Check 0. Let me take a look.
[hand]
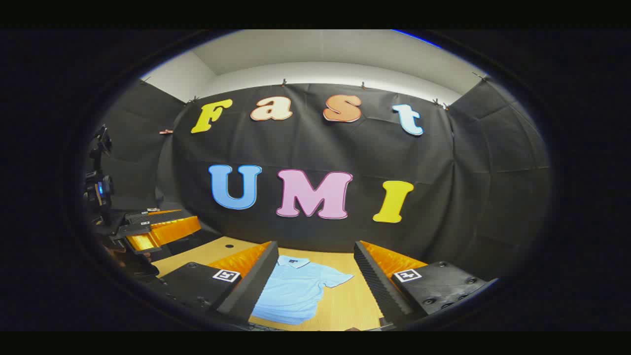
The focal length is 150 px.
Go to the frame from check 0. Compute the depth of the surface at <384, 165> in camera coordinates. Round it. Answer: 29 in
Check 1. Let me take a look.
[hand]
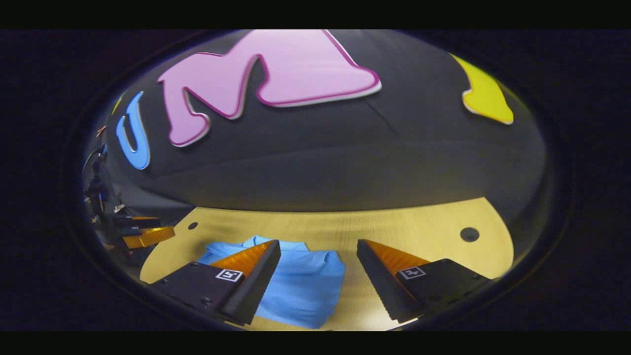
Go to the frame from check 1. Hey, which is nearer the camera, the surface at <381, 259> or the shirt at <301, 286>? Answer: The surface at <381, 259>
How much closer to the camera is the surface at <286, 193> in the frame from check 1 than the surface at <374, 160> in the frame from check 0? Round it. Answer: 15 in
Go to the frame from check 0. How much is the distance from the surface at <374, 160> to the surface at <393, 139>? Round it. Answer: 7 in
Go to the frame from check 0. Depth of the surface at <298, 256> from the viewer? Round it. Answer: 33 in
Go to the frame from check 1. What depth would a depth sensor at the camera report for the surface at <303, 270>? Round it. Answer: 10 in
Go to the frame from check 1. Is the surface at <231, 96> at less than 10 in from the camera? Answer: Yes
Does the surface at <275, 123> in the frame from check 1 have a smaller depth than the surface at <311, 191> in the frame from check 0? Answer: Yes
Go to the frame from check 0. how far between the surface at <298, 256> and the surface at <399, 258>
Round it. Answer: 34 in
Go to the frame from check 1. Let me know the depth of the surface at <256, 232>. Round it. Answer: 15 in
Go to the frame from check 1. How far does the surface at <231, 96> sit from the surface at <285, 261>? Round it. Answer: 14 in
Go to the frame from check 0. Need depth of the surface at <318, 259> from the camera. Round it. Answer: 33 in
